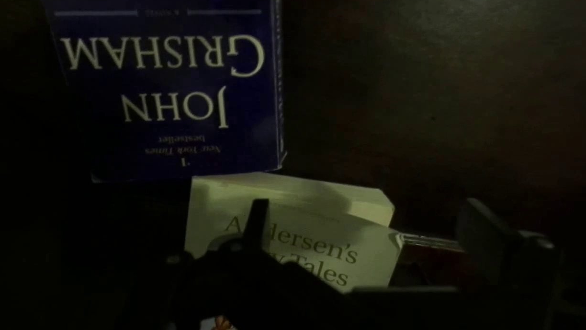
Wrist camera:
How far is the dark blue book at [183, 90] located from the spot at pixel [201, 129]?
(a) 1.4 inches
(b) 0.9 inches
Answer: b
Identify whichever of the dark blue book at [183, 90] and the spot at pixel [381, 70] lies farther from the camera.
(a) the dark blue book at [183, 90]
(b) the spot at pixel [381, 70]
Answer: b
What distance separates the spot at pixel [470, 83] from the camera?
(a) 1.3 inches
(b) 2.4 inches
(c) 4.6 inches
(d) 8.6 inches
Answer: d
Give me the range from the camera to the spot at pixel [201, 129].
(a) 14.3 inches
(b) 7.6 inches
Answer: b
